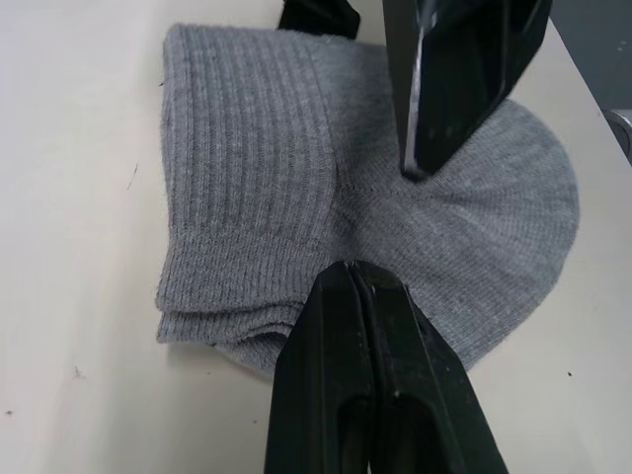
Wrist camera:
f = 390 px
As far as I can tell, pixel x=497, y=273 is 96 mm from the camera.
Pixel x=98, y=186 is farther from the camera than pixel x=248, y=412 by 30 mm.
The straight-line distance between pixel x=248, y=412 and pixel x=578, y=397 is 76 mm.
